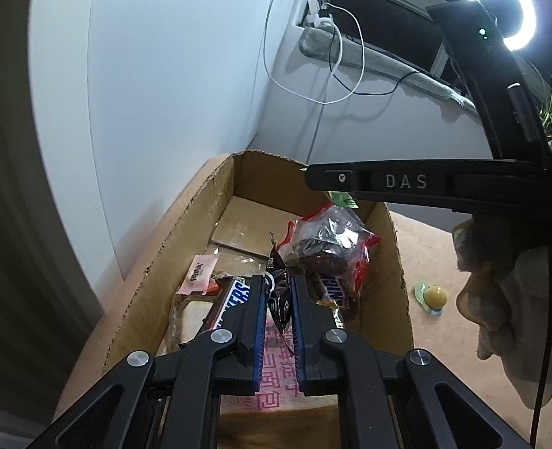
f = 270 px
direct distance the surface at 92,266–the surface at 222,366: 12.9 cm
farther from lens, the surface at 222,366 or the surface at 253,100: The surface at 253,100
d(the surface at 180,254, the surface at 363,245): 15.3 cm
